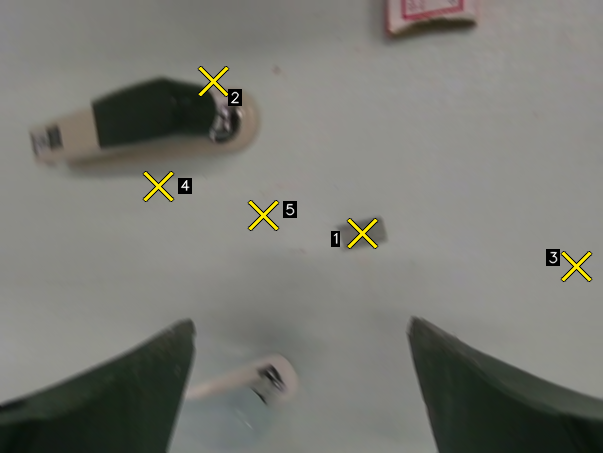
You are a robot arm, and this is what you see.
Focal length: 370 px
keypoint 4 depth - 25.3 centimeters
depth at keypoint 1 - 21.2 centimeters
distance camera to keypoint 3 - 18.0 centimeters
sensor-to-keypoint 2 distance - 21.8 centimeters
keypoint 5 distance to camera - 23.1 centimeters
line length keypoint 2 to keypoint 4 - 8.2 centimeters
